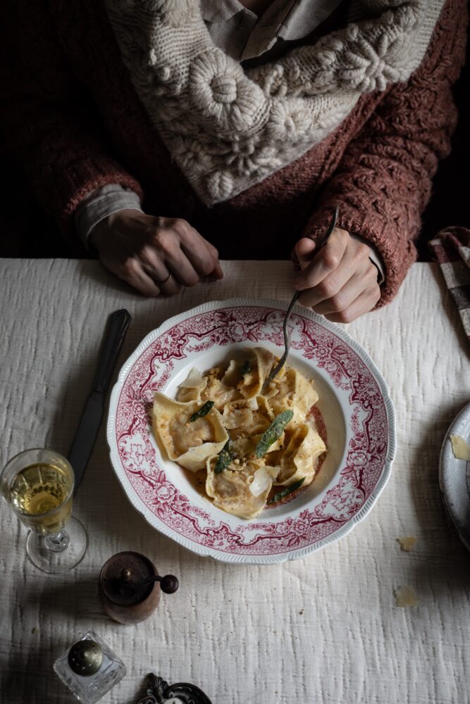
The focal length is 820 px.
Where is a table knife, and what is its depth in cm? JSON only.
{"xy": [98, 396], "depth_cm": 72.8}
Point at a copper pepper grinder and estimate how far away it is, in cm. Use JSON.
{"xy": [132, 587], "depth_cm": 62.9}
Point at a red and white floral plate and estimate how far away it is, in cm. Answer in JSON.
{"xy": [337, 410], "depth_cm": 72.2}
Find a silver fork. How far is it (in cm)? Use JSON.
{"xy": [291, 307], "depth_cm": 73.5}
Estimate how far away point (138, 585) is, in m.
0.63
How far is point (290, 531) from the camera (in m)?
0.66
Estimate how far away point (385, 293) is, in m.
0.79
